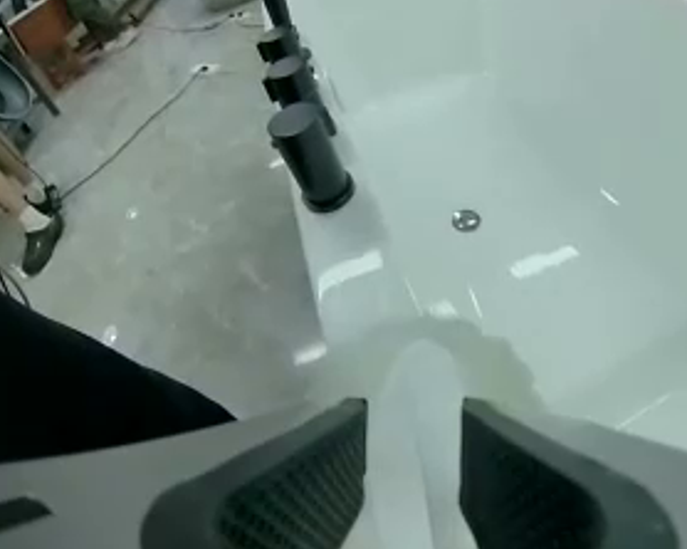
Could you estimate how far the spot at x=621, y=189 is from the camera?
Depth: 65.0cm.
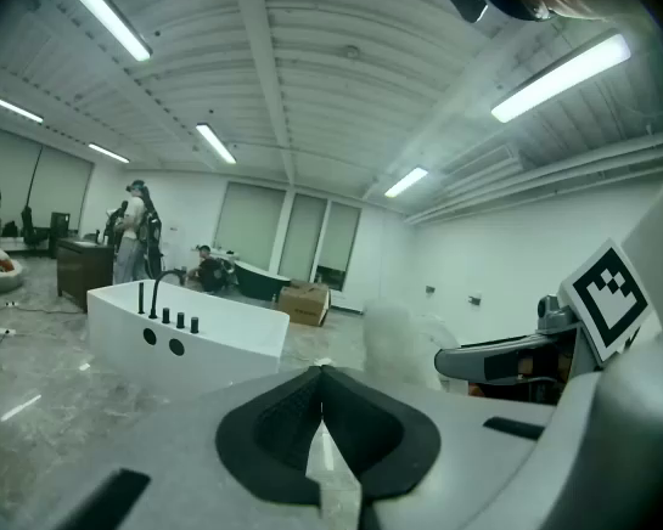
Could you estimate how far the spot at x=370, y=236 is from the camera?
Depth: 442.0cm.
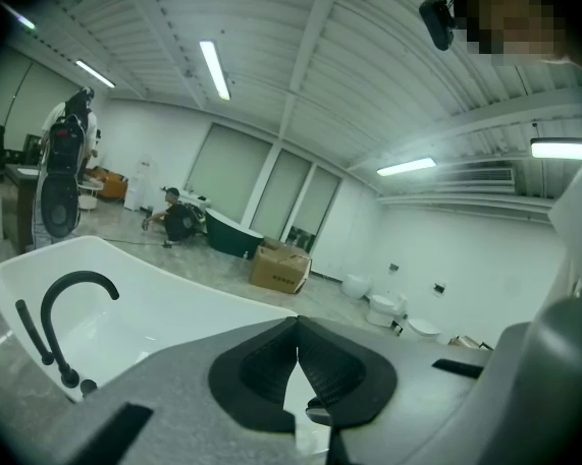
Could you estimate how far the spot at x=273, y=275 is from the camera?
Depth: 215.2cm.
